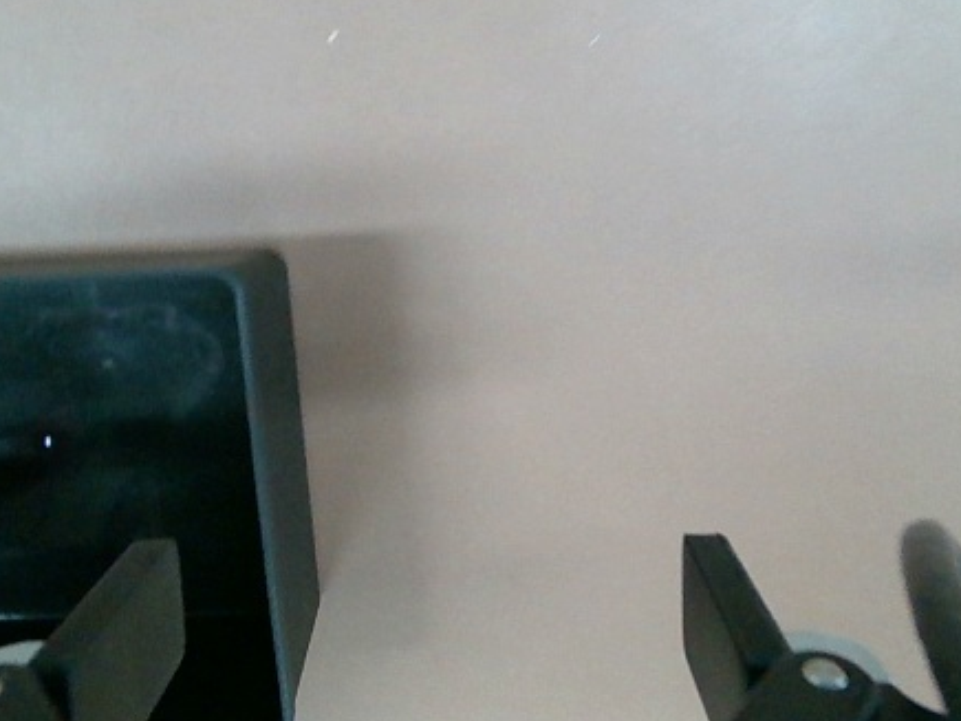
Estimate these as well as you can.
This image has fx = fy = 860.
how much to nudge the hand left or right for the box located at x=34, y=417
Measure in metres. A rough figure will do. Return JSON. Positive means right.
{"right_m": -0.25}
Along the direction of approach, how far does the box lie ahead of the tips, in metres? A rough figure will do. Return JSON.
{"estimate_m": 0.32}
